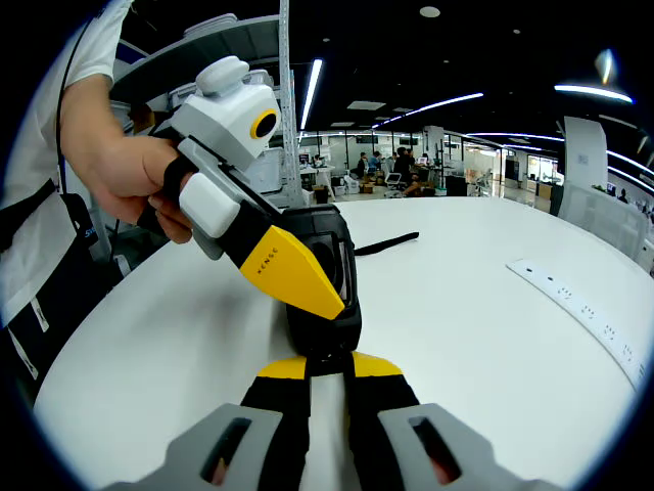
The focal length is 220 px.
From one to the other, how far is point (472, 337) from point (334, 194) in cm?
480.7

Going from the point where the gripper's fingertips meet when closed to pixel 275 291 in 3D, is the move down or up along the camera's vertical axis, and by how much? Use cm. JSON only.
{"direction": "up", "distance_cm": 4.5}

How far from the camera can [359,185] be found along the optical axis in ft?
16.046

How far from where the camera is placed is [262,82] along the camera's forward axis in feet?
3.000

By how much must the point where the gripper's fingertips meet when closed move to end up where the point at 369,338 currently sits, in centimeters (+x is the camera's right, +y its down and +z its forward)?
(2.3, -0.2, 1.5)

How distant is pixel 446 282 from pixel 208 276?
0.891 feet

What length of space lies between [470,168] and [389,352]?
632.4 cm

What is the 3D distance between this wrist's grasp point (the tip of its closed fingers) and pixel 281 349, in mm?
40

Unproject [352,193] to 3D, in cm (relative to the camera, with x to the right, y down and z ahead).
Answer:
(48.8, -135.8, 486.6)

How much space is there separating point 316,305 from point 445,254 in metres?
0.219

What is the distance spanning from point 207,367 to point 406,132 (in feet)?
21.089

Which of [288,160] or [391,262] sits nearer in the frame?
[391,262]

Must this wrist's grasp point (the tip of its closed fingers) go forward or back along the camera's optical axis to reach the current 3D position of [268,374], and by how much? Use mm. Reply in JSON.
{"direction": "back", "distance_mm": 46}

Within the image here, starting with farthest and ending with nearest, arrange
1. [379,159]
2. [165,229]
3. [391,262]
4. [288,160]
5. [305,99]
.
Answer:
1. [379,159]
2. [305,99]
3. [288,160]
4. [391,262]
5. [165,229]

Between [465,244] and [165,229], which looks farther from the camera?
[465,244]

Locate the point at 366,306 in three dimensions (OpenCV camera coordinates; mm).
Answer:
(29, 44, 173)

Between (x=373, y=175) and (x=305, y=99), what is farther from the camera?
(x=373, y=175)

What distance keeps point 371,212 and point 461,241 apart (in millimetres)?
221

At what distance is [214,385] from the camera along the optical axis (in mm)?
104

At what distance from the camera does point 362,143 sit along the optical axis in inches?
210.36

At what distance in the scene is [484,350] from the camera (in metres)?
0.109

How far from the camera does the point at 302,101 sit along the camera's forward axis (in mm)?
4118

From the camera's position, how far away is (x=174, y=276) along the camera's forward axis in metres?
0.243

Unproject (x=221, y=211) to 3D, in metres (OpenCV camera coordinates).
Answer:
(-0.049, -0.018, 0.087)

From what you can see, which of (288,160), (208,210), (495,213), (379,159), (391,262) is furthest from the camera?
(379,159)

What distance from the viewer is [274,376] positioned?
0.079 metres

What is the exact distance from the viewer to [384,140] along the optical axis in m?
5.247
